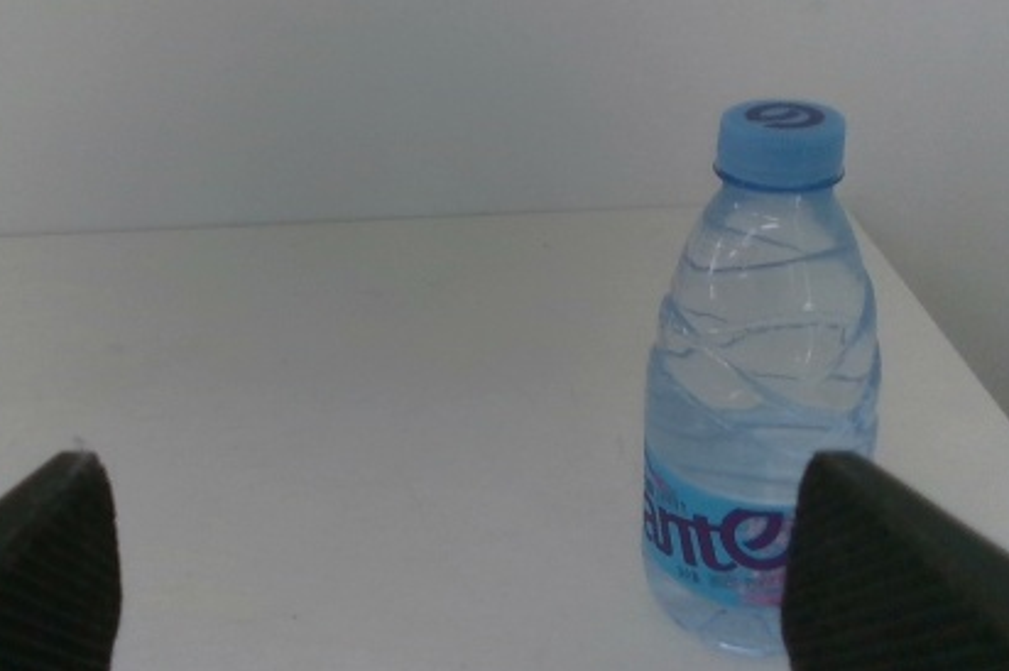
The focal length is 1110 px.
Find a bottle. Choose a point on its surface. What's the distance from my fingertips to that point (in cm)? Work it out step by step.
Where the fingertips would meet: at (456, 533), depth ≈ 11.9 cm
Bottle: at (762, 383), depth ≈ 29.1 cm
Forward = object depth - fingertip depth = 29.1 - 11.9 = 17.2 cm
Right of the fingertips ≈ 9.0 cm
Down from the fingertips ≈ 0.6 cm
Straight-line distance = √(forward² + right² + down²) = √(17.2² + 9.0² + 0.6²) = 19.4 cm
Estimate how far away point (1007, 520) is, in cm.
38.8
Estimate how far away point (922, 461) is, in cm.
42.3
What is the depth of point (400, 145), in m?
0.633
